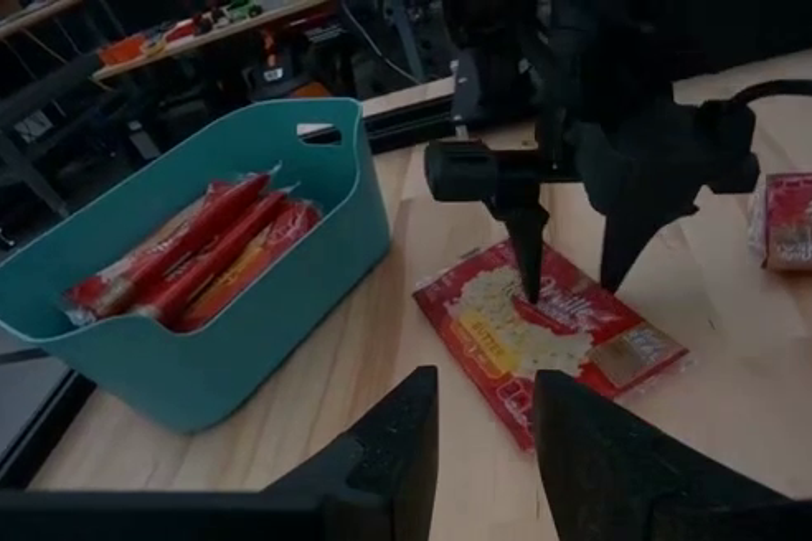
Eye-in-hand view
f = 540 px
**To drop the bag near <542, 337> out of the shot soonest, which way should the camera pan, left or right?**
left

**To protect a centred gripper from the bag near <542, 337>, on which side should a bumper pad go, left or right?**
right

